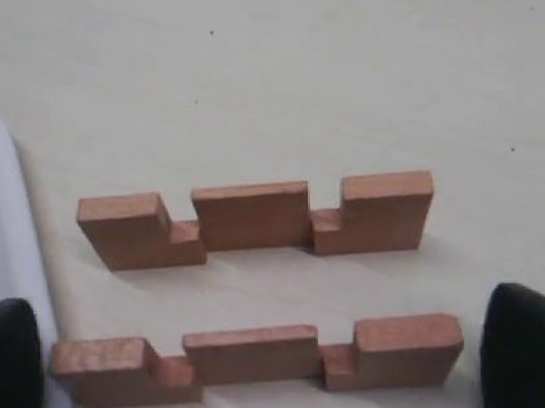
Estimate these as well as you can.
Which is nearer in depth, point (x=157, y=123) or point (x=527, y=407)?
Point (x=527, y=407)
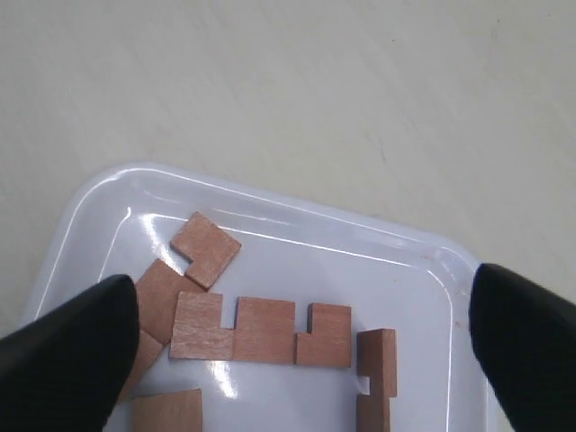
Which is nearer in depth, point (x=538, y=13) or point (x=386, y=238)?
Point (x=386, y=238)
